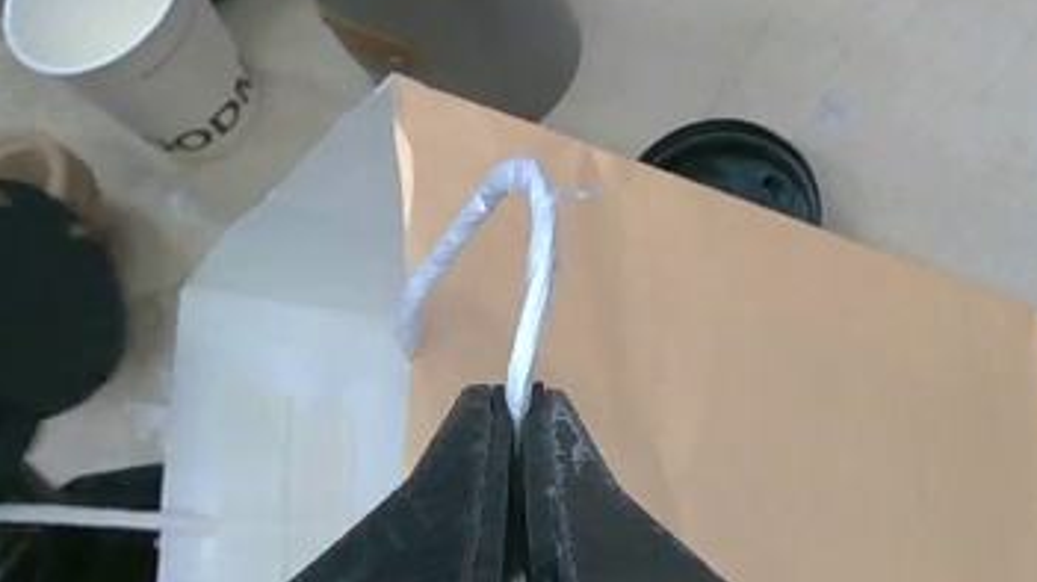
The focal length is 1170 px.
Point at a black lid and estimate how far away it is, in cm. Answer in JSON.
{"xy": [734, 158], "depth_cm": 52.5}
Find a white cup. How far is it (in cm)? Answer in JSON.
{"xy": [110, 16], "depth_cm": 54.5}
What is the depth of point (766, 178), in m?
0.519
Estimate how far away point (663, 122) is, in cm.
55.1
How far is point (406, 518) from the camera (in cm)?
9.7
